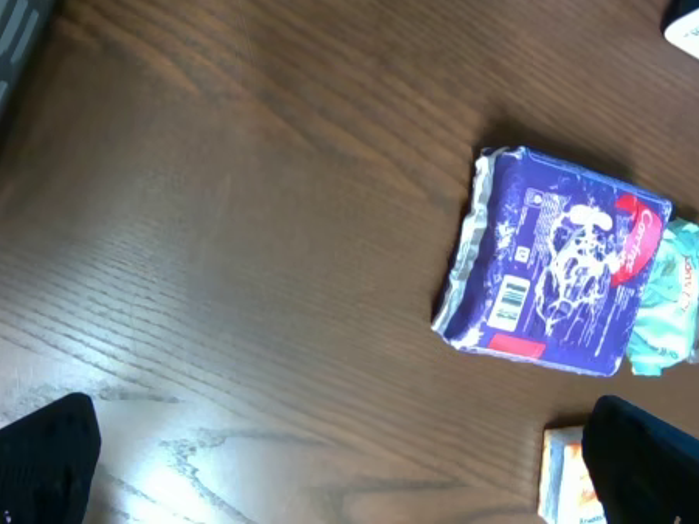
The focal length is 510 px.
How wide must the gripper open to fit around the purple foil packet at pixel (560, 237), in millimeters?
It's about 121 millimeters across.
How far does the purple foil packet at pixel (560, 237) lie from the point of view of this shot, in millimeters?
Its depth is about 302 millimeters.
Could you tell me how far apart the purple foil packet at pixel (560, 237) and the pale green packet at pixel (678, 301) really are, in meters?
0.122 meters or so.
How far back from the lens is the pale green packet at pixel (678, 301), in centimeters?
It's about 34.9 centimeters away.
